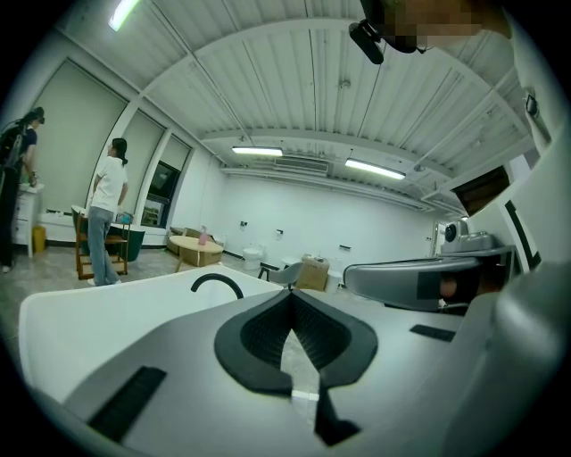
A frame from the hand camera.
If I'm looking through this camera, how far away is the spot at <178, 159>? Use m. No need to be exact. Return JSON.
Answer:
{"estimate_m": 2.41}
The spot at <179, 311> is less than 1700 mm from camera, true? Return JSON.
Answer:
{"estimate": true}
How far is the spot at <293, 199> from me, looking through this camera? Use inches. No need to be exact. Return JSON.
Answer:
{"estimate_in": 141}
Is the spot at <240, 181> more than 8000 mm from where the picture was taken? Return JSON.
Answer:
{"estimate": false}
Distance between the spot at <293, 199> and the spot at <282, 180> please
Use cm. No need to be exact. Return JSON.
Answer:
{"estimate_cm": 65}
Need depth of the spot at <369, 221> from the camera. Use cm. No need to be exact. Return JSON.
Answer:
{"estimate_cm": 317}
